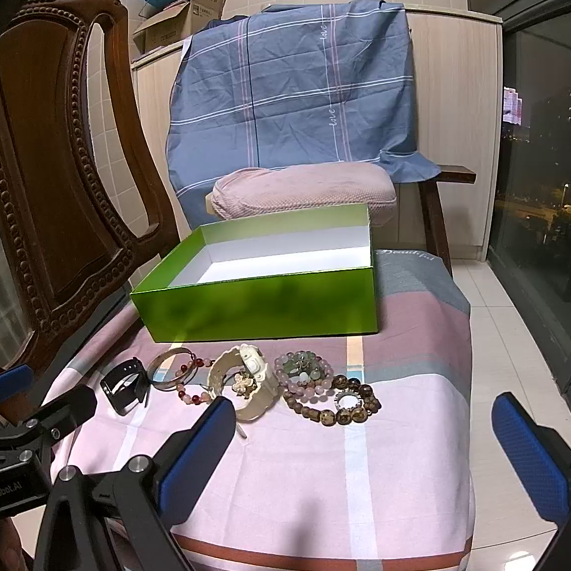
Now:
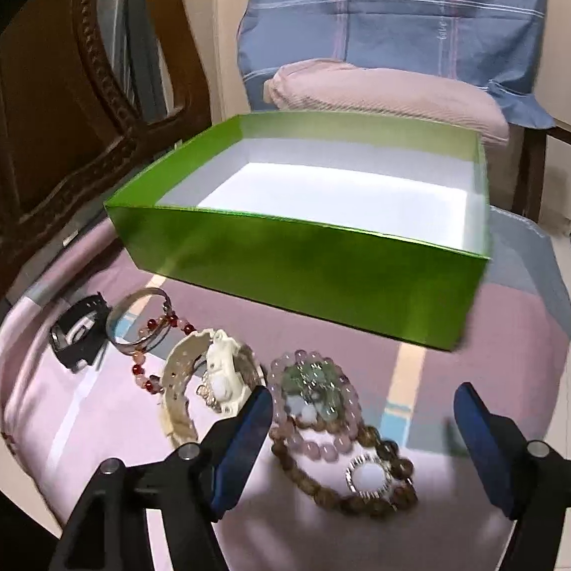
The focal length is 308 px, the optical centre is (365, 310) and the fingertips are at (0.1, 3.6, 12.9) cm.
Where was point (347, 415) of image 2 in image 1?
[326, 373]
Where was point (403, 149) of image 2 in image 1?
[320, 229]
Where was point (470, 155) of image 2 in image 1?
[365, 220]
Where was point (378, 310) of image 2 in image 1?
[329, 321]
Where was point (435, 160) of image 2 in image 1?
[344, 231]
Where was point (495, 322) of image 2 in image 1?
[401, 312]
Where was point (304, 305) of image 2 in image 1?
[284, 332]
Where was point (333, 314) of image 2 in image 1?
[303, 332]
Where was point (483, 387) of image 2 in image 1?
[403, 345]
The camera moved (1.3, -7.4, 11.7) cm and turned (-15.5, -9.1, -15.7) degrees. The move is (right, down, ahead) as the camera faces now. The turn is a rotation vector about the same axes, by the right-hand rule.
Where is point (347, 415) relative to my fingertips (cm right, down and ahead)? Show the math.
Match in image 1: (326, 373)
Lens distortion: small
Without the rotation = (326, 373) rotated by (15.5, 9.1, 15.7) degrees = (371, 284)
Disparity in y = 284 - 415 = -131 px
Pixels from centre = 284 - 310 = -26 px
Depth = (focal length × move down - pixels from centre × move ahead) / disparity = (308 × (-7.4) - (-26) × 11.7) / (-131) = (-2279.2 - (-304.2)) / (-131) = -1975 / (-131) = 15.1 cm
Right of the camera ≈ -0.9 cm
Down from the camera ≈ 5.4 cm
From the fingertips = (right, down, depth) - fingertips = (-0.9, 5.4, 15.1) - (0.1, 3.6, 12.9) = (-1.0, 1.8, 2.2) cm
Between the fingers? no
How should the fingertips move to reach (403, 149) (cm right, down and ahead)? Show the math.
Match in image 1: (320, 229)
Lens distortion: too large to triangulate
Depth by eye ≈ 28.1 cm
Right of the camera ≈ 3.9 cm
Down from the camera ≈ -16.4 cm
From the fingertips = (right, down, depth) - fingertips = (3.9, -16.4, 28.1) - (0.1, 3.6, 12.9) = (3.8, -20.0, 15.2) cm
Between the fingers? no
